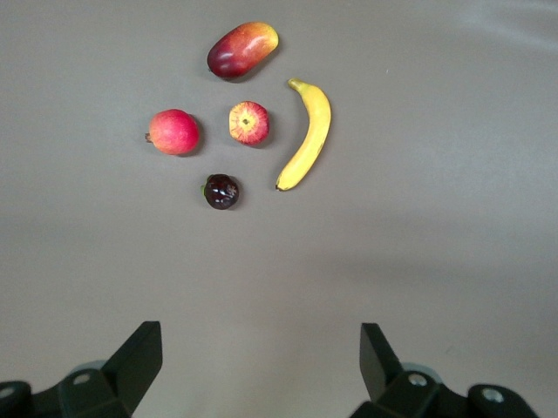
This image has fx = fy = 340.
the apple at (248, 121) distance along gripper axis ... 15.3in
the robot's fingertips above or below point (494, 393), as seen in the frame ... above
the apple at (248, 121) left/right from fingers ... left by 1.7in
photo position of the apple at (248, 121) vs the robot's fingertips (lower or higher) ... higher
